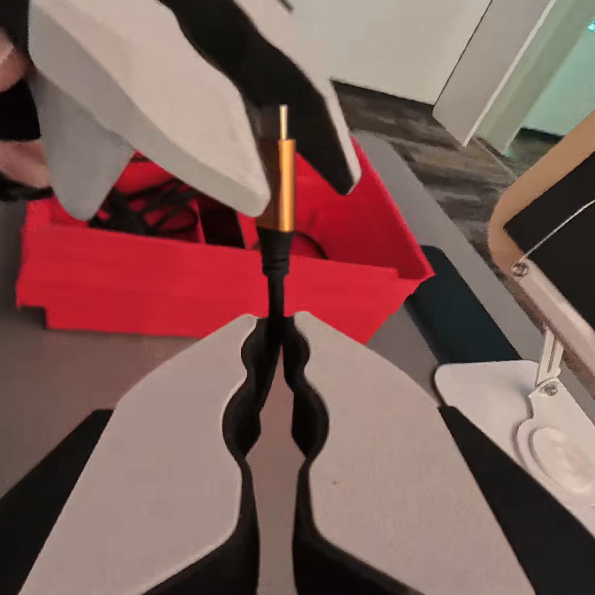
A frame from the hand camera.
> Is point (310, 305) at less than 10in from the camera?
nope
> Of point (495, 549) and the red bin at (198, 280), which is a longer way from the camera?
the red bin at (198, 280)
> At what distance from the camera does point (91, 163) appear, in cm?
approximately 12.6cm
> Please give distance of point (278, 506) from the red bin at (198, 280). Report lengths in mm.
approximately 163mm
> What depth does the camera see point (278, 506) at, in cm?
approximately 33.9cm
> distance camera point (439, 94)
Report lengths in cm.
approximately 365.8cm
